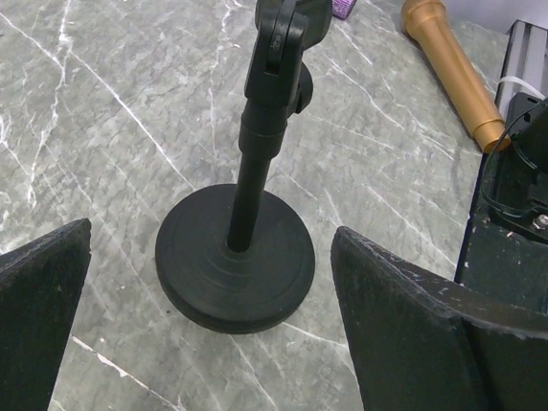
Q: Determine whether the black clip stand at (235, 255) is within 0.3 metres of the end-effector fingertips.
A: yes
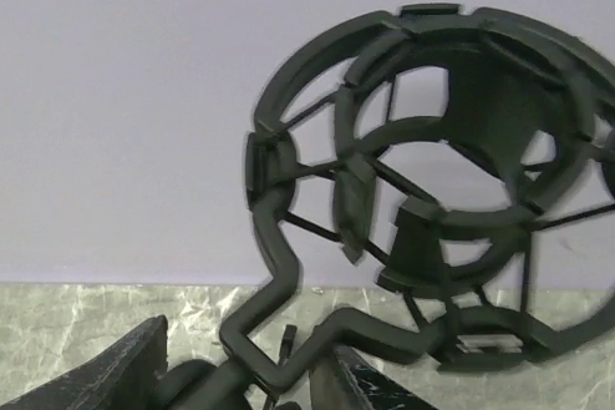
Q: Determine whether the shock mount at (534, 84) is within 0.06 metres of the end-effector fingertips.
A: no
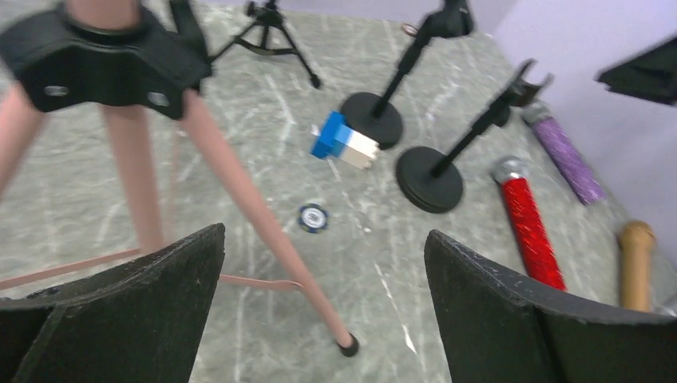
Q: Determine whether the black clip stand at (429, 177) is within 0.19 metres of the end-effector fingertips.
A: no
